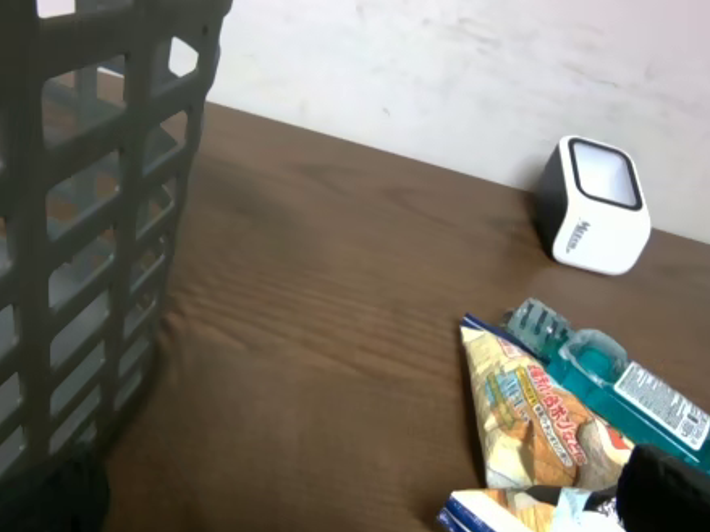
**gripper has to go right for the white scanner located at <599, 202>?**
Yep.

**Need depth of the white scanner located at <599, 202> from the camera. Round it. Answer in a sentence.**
The white scanner located at <599, 202> is at a depth of 0.47 m.

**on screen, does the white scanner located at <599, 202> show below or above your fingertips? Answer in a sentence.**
The white scanner located at <599, 202> appears above the fingertips in the camera image.

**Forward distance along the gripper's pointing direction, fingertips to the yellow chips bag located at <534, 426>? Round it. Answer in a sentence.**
In the pointing direction, the distance still to close between the jaws and the yellow chips bag located at <534, 426> is 0.14 m.

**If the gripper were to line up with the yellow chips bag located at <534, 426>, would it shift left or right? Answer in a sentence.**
To bring the tool in line with the yellow chips bag located at <534, 426>, nudge it right.

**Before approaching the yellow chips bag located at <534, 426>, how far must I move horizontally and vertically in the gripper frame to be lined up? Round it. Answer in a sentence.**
The in-plane displacement from the gripper axis to the yellow chips bag located at <534, 426> amounts to 0.09 m to the right and 0.11 m down.

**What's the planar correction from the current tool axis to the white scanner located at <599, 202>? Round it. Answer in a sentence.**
In gripper coordinates, pointing the fingers straight at the white scanner located at <599, 202> calls for a shift of 0.22 m to the right and 0.07 m down.

